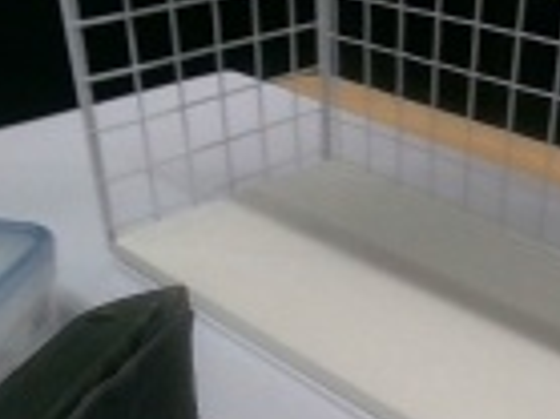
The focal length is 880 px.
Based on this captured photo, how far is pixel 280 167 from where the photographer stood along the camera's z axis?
1.799 ft

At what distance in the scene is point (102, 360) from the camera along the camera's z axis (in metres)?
0.083

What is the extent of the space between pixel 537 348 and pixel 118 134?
1.246 ft

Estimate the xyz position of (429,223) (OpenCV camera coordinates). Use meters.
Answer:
(0.082, 0.008, 0.472)

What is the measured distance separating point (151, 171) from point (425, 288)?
7.84 inches

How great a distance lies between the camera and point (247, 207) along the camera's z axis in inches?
19.70

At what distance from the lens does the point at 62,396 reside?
7.7cm

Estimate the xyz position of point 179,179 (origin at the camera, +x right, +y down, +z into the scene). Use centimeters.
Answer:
(-6.0, -1.7, 57.1)

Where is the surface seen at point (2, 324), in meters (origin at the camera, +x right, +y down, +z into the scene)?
(-0.105, 0.045, 0.359)

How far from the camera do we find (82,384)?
7.9cm

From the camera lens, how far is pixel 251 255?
1.475ft

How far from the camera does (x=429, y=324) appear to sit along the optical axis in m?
0.384

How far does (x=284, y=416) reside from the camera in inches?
13.99

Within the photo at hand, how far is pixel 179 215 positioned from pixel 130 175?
0.077 m

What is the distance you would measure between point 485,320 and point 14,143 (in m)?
0.384

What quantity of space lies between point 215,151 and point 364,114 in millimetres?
107

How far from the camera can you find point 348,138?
1.914ft
